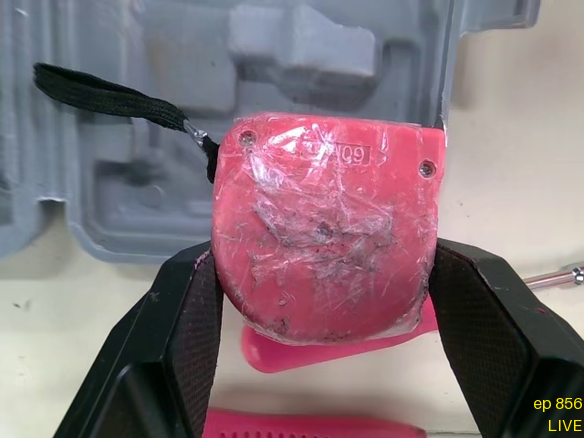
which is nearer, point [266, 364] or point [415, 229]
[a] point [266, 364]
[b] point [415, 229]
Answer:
[b]
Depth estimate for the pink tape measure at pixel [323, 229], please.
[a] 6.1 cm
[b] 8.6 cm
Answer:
[b]
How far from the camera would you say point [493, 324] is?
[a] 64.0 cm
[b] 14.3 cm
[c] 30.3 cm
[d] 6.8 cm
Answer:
[d]
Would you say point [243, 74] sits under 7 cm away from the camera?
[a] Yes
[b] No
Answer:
[b]
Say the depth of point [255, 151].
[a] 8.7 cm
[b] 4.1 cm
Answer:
[a]
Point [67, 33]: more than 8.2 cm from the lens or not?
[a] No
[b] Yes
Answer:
[b]
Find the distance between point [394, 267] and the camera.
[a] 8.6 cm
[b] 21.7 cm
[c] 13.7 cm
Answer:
[a]
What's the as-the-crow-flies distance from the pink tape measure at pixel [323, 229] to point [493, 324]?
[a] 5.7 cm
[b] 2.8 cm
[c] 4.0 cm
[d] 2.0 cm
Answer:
[c]
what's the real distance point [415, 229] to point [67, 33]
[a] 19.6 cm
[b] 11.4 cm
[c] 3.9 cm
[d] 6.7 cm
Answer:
[b]
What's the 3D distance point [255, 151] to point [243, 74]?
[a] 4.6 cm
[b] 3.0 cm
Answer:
[a]
